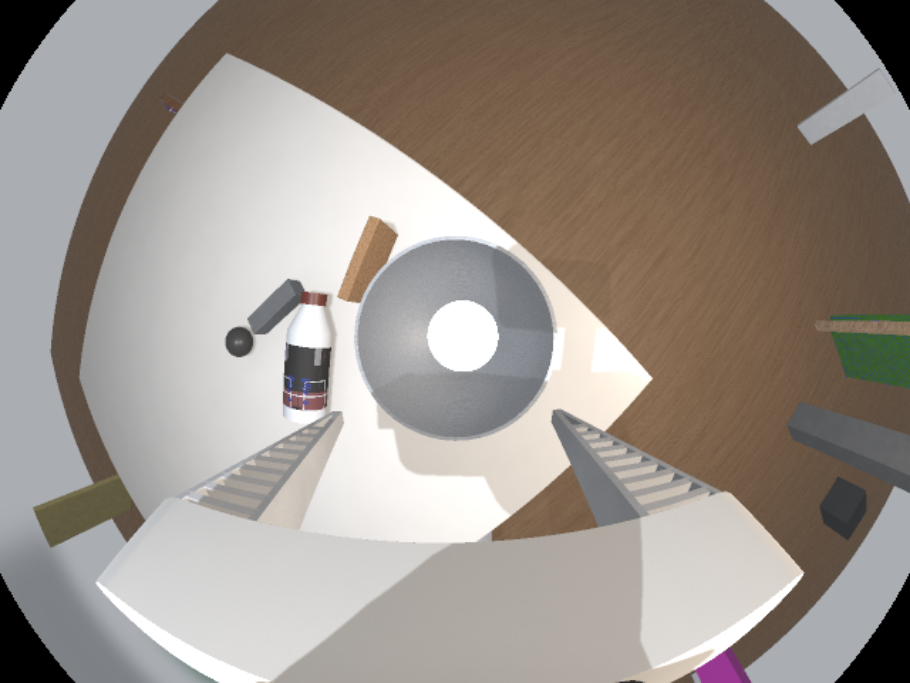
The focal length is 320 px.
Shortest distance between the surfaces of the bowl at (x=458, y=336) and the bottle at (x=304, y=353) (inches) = 3
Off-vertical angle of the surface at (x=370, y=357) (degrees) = 13
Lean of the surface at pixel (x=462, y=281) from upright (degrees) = 39
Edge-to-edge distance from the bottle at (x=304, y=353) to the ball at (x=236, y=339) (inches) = 3
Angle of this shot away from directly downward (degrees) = 8
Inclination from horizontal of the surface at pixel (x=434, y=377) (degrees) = 49
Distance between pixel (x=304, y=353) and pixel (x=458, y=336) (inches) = 6
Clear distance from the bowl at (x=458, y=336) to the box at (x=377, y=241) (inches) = 1
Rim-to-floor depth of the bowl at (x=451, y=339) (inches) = 3
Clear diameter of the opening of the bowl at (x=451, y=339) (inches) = 6
